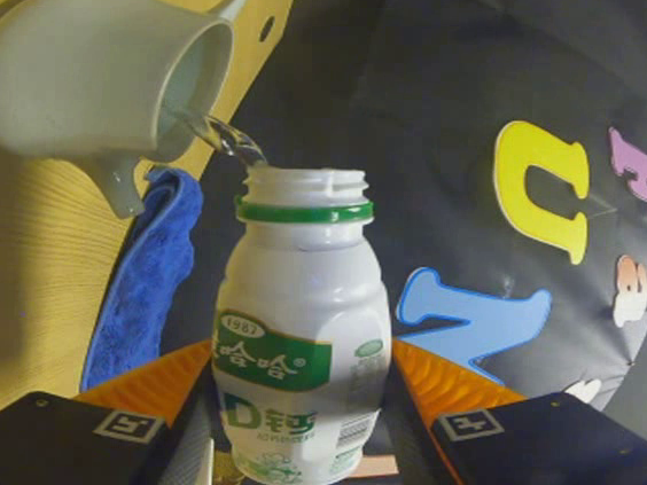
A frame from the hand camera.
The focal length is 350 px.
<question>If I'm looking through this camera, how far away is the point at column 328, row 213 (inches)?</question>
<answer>3.7 inches</answer>
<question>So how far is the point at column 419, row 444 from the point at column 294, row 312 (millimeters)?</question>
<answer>59 millimeters</answer>
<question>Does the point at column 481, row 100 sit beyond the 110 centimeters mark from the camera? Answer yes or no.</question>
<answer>no</answer>
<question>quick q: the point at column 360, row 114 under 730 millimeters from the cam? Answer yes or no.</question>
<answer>yes</answer>
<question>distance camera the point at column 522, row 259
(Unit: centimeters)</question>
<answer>57.5 centimeters</answer>
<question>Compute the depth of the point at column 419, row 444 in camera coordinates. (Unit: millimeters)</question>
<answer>77 millimeters</answer>
